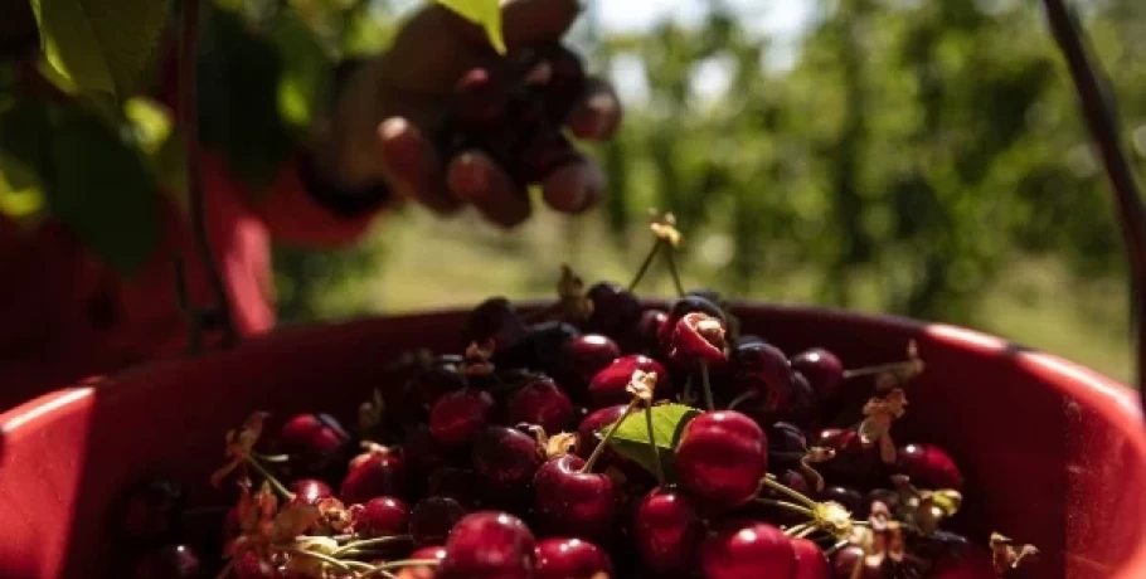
How wide is the dark red cherry near <722, 458>, for grasping purposes? Tell me briefly. Answer: I'd say 24 millimeters.
Give your best guess for how wide the green leaf among cherries is. Tell me briefly. Answer: Maybe 16 millimeters.
distance the dark red cherry near <722, 458> and the cherry stem near <654, 443>
Tell me briefly. Answer: Around 21 millimeters.
